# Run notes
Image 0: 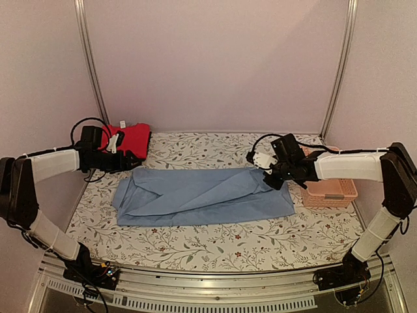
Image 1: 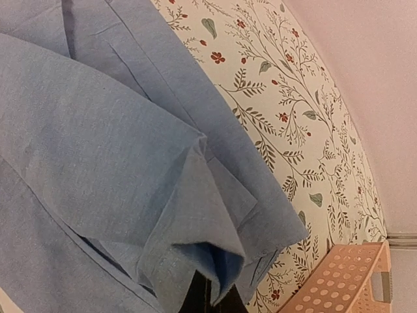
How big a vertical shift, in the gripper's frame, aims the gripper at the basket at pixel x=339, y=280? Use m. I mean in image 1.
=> down by 0.131 m
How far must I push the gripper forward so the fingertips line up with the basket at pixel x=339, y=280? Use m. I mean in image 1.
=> 0.057 m
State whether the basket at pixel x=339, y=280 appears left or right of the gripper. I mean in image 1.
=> right
